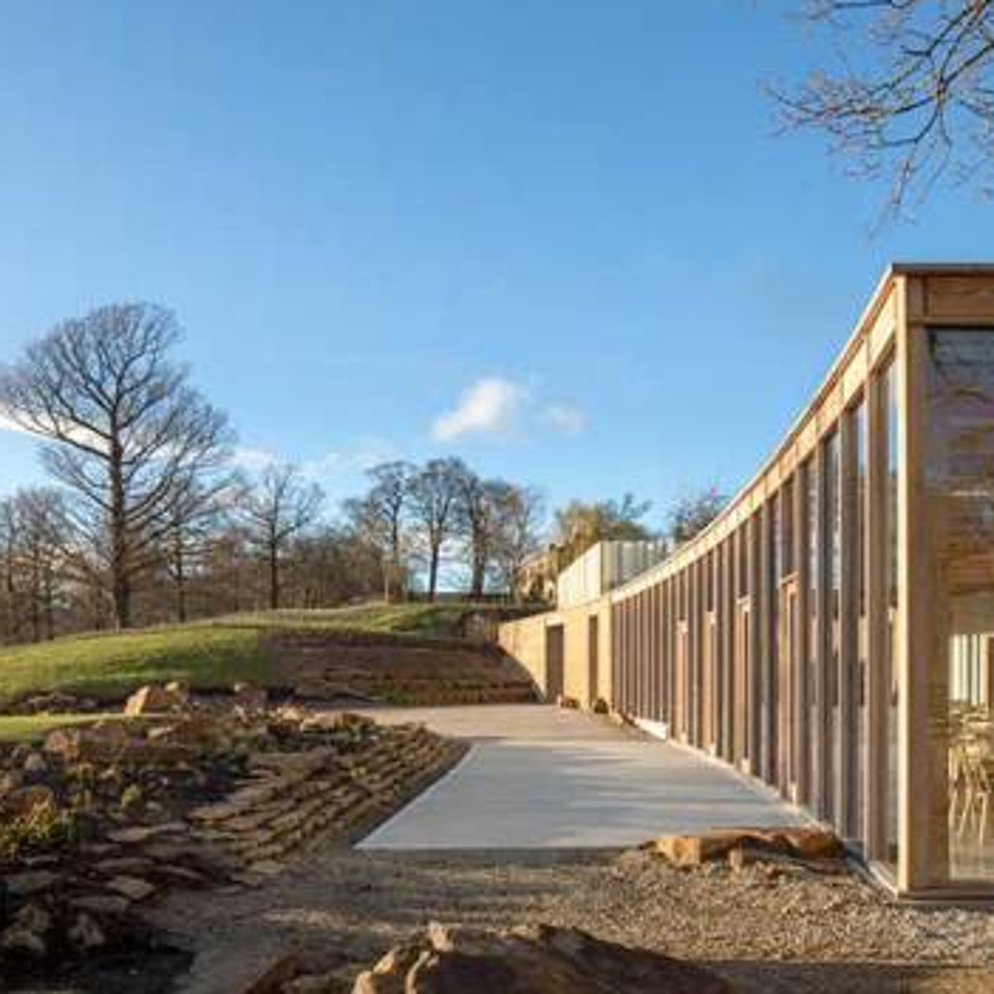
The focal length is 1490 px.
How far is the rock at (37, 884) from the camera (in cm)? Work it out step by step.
Opposite edges: (6, 886), (62, 875)
True size: about 28.3 cm
Size in the image = sqrt((62 - 6)^2 + (886 - 875)^2) = 57 px
Depth = focal length * true size / size in the image = 1490 * 28.3 / 57 = 739.8 cm
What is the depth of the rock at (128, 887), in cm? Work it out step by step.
Opposite edges: (107, 882), (154, 892)
True size: about 25.7 cm
Size in the image = sqrt((154 - 107)^2 + (892 - 882)^2) = 48 px
Depth = focal length * true size / size in the image = 1490 * 25.7 / 48 = 797.8 cm
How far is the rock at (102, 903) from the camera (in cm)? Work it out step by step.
Opposite edges: (74, 902), (131, 906)
True size: about 27.8 cm
Size in the image = sqrt((131 - 74)^2 + (906 - 902)^2) = 57 px
Depth = focal length * true size / size in the image = 1490 * 27.8 / 57 = 726.7 cm
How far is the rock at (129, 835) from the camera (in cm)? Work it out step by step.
Opposite edges: (108, 836), (156, 831)
True size: about 30.1 cm
Size in the image = sqrt((156 - 108)^2 + (836 - 831)^2) = 48 px
Depth = focal length * true size / size in the image = 1490 * 30.1 / 48 = 934.4 cm
